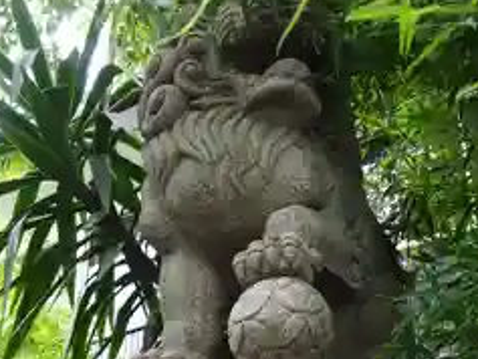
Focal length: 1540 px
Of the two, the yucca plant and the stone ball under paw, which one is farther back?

yucca plant

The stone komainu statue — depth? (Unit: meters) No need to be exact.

3.6

